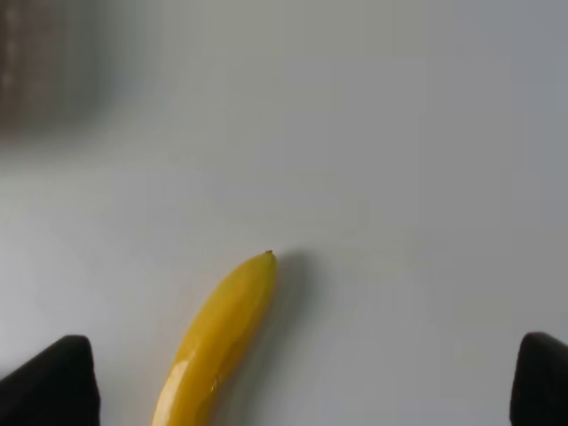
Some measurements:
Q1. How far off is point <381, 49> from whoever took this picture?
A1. 35.7 cm

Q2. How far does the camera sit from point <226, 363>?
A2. 32.1 cm

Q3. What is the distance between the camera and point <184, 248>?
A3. 35.3 cm

